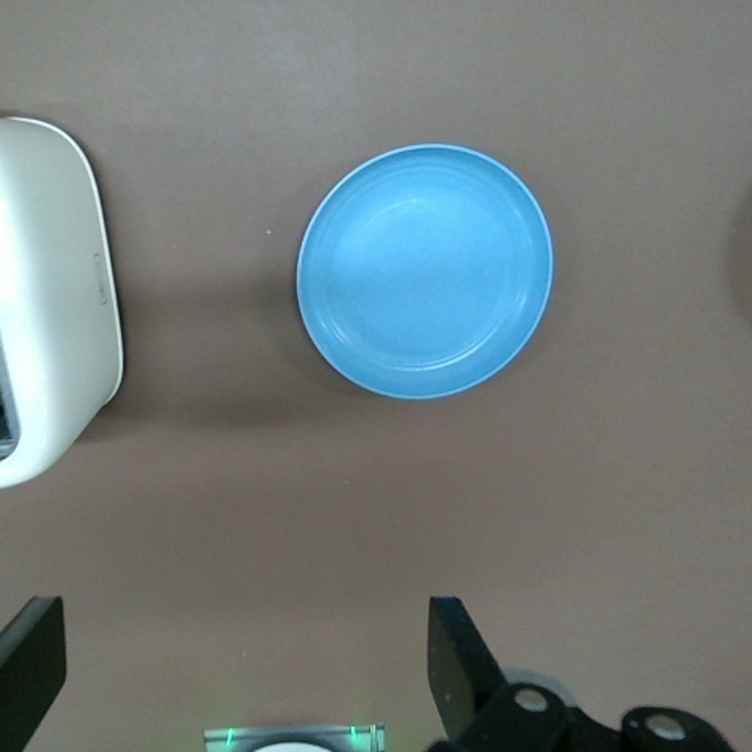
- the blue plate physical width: 19.7 centimeters
